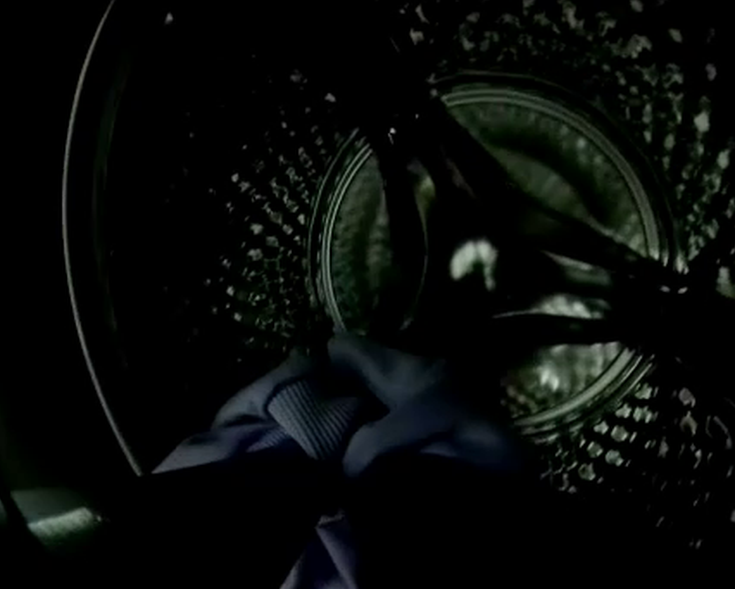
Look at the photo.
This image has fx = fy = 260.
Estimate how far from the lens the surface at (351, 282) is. 44.2 centimetres
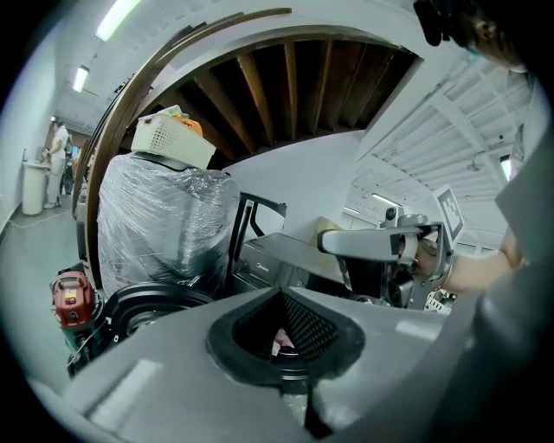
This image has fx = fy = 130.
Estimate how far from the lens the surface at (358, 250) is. 10.2 centimetres
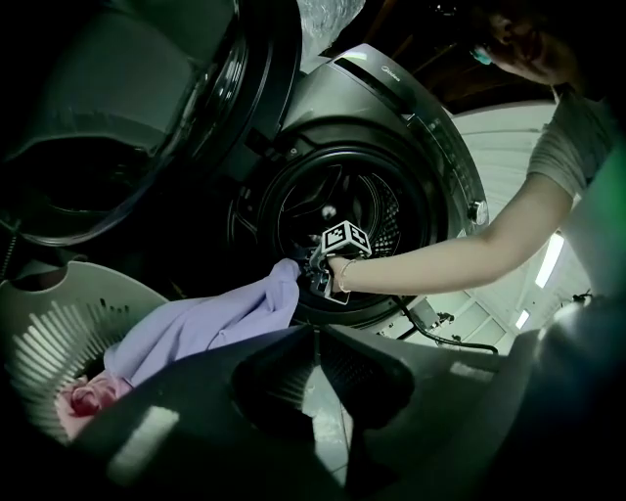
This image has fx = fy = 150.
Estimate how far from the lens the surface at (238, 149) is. 16.3 centimetres
